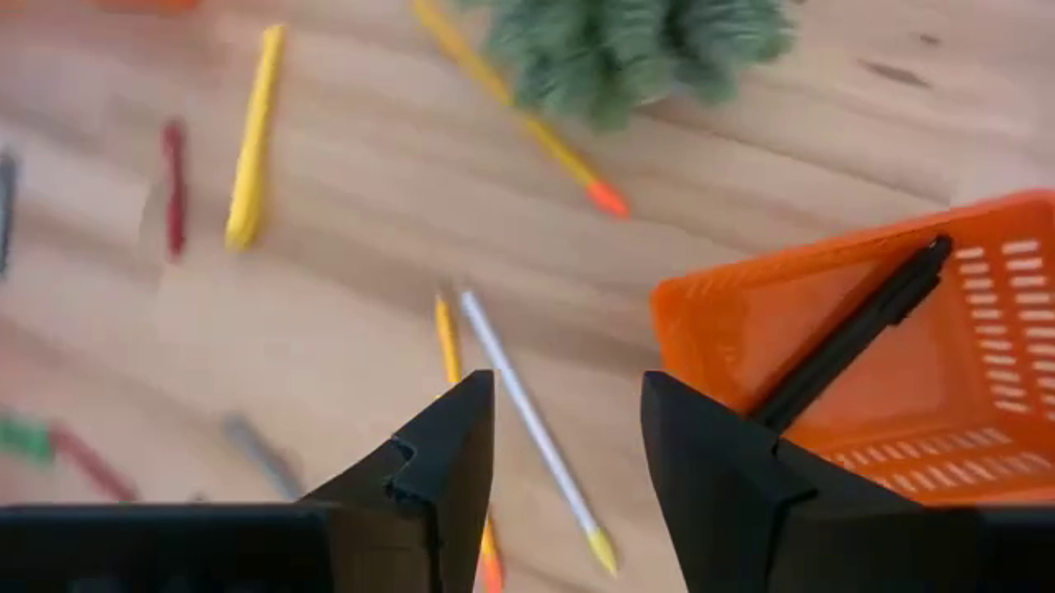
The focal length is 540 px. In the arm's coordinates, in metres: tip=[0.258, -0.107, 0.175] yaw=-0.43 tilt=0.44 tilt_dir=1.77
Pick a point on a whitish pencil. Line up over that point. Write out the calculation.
Whitish pencil: pixel (470, 303)
Going straight down, the gripper lands at: (635, 333)
Offset right in the picture: about -0.090 m
Offset up in the picture: about 0.016 m
Picture right, in the arm's axes = (cos(yaw), sin(yaw)) = (cos(-0.43), sin(-0.43)) = (0.909, -0.417)
Picture up, in the arm's axes = (-sin(yaw), cos(yaw)) = (0.417, 0.909)
Move = offset right * picture right + offset up * picture up = -0.090 * (0.909, -0.417) + 0.016 * (0.417, 0.909) = (-0.075, 0.052) m
Target = tip + move = (0.258, -0.107) + (-0.075, 0.052) = (0.183, -0.055) m
Length of the move = sqrt((-0.075)^2 + 0.052^2) = 0.091 m
Lined up already (within 0.02 m)? 0.091 >= 0.02, so no
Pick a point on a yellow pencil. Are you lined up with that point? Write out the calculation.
Yellow pencil: pixel (248, 196)
Going straight down, the gripper lands at: (635, 333)
Offset right in the picture: about -0.230 m
Offset up in the picture: about 0.080 m
Picture right, in the arm's axes = (cos(yaw), sin(yaw)) = (cos(-0.43), sin(-0.43)) = (0.909, -0.417)
Picture up, in the arm's axes = (-sin(yaw), cos(yaw)) = (0.417, 0.909)
Move = offset right * picture right + offset up * picture up = -0.230 * (0.909, -0.417) + 0.080 * (0.417, 0.909) = (-0.176, 0.169) m
Target = tip + move = (0.258, -0.107) + (-0.176, 0.169) = (0.082, 0.062) m
Length of the move = sqrt((-0.176)^2 + 0.169^2) = 0.244 m
Lined up (within 0.02 m)? 0.244 >= 0.02, so no
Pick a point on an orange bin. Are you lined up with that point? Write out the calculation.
Orange bin: pixel (932, 419)
Going straight down, the gripper lands at: (635, 333)
Offset right in the picture: about 0.140 m
Offset up in the picture: about -0.038 m
Picture right, in the arm's axes = (cos(yaw), sin(yaw)) = (cos(-0.43), sin(-0.43)) = (0.909, -0.417)
Picture up, in the arm's axes = (-sin(yaw), cos(yaw)) = (0.417, 0.909)
Move = offset right * picture right + offset up * picture up = 0.140 * (0.909, -0.417) + (-0.038) * (0.417, 0.909) = (0.111, -0.093) m
Target = tip + move = (0.258, -0.107) + (0.111, -0.093) = (0.369, -0.200) m
Length of the move = sqrt(0.111^2 + (-0.093)^2) = 0.145 m
Lined up (within 0.02 m)? 0.145 >= 0.02, so no
